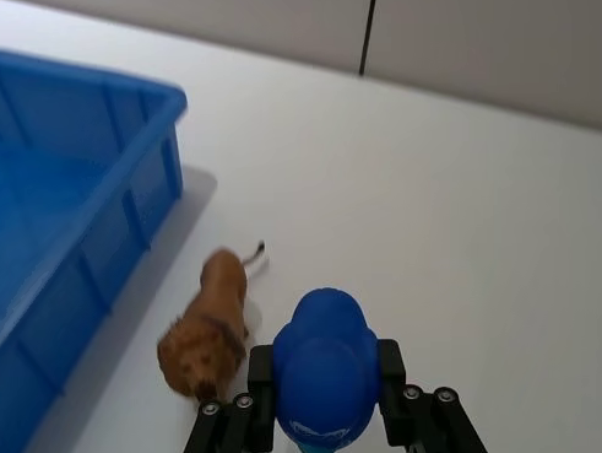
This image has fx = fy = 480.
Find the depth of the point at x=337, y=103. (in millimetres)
414
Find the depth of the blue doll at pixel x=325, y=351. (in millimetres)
150
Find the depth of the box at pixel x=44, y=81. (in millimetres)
300
